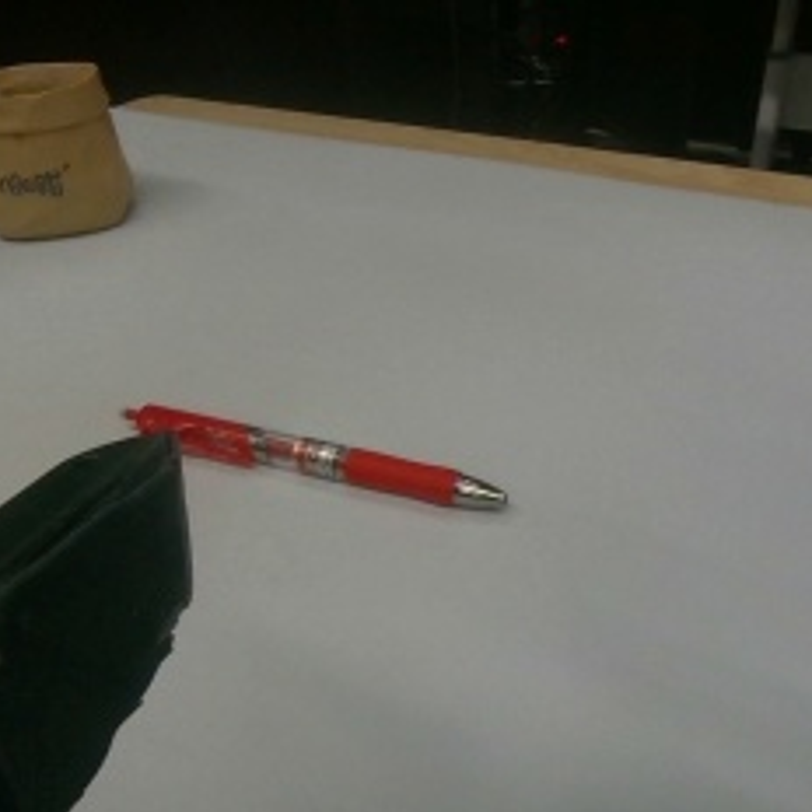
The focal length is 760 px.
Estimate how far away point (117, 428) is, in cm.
28.3
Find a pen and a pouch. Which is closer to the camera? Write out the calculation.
Pen: at (313, 460), depth: about 25.2 cm
Pouch: at (47, 148), depth: about 39.6 cm
Comparison: 25.2 < 39.6
Answer: pen
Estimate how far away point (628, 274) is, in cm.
35.6
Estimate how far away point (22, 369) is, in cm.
31.8
